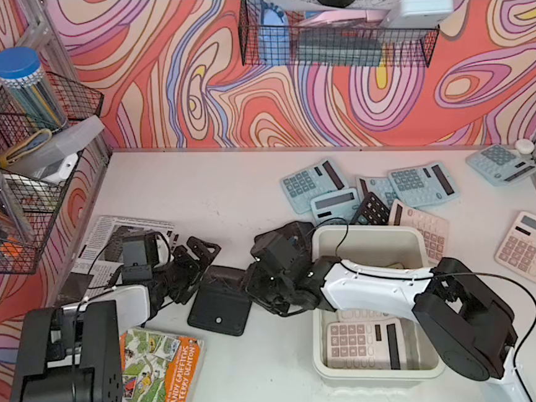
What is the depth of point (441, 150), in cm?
124.5
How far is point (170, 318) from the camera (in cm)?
92.3
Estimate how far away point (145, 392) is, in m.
0.791
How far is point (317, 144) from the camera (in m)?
1.262
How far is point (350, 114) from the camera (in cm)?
118.7
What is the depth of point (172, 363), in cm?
81.9
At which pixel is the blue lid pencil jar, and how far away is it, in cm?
(20, 67), 70.1 cm
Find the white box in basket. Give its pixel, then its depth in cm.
(430, 8), 72.1 cm
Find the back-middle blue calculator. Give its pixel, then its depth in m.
(416, 185), 1.114 m
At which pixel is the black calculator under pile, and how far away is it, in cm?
(375, 210), 102.4 cm
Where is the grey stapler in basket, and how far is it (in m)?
(56, 160), 0.737 m
